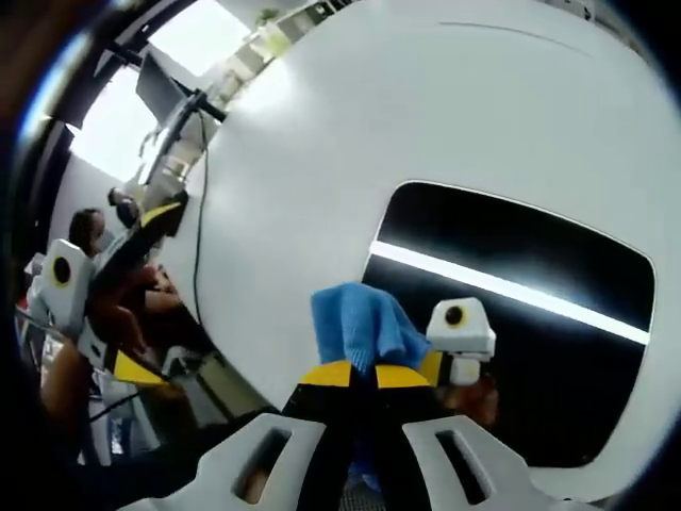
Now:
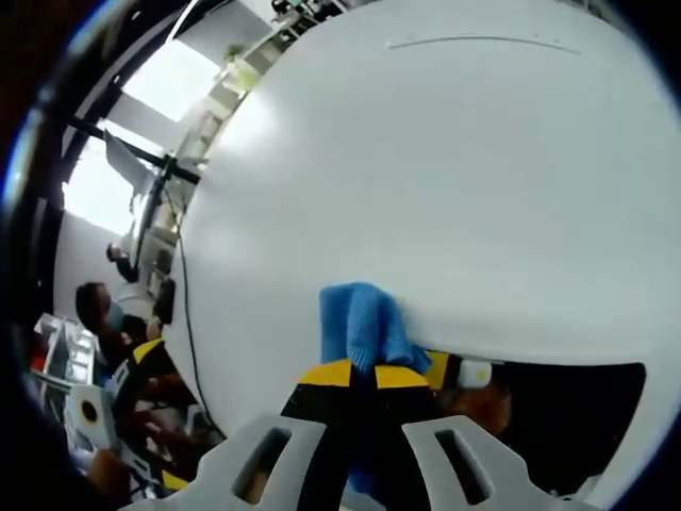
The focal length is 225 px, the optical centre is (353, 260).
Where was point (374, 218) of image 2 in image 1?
[426, 114]
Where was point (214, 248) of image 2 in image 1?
[249, 150]
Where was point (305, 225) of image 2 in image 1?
[362, 118]
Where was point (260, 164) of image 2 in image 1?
[312, 86]
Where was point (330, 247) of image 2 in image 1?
[386, 130]
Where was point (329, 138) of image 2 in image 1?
[385, 70]
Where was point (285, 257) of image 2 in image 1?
[338, 139]
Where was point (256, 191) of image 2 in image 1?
[308, 102]
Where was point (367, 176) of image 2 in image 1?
[420, 92]
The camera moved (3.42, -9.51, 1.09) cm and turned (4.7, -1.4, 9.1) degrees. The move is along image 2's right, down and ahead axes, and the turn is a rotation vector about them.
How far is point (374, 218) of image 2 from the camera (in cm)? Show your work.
In image 1: (426, 114)
Lens distortion: too large to triangulate
Depth ≈ 16.0 cm
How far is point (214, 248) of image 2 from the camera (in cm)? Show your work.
In image 1: (249, 150)
Lens distortion: too large to triangulate
Depth ≈ 28.0 cm
